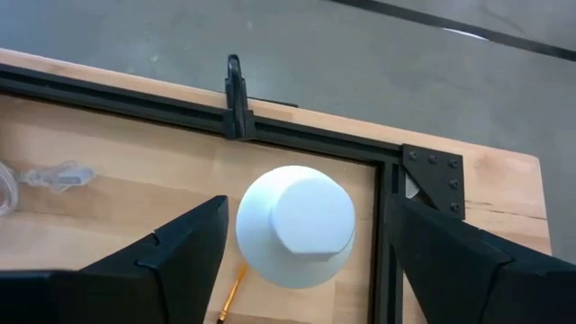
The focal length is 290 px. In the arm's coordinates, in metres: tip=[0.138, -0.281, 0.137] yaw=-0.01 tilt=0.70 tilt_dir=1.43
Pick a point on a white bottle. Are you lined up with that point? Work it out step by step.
White bottle: at (295, 224)
Where the gripper would land if it went straight down: (314, 209)
Error right in the image ≈ -0.010 m
Error up in the image ≈ -0.008 m
Image right, in the arm's axes = (cos(yaw), sin(yaw)) = (cos(-0.01), sin(-0.01)) = (1.000, -0.010)
Image up, in the arm's axes = (-sin(yaw), cos(yaw)) = (0.010, 1.000)
Move = error right × image right + error up × image up = -0.010 × (1.000, -0.010) + (-0.008) × (0.010, 1.000) = (-0.010, -0.008) m
Goal = tip + move = (0.138, -0.281) + (-0.010, -0.008) = (0.128, -0.289) m
Length of the move = √((-0.010)² + (-0.008)²) = 0.013 m
Lined up (within 0.02 m)? 0.013 < 0.02, so yes
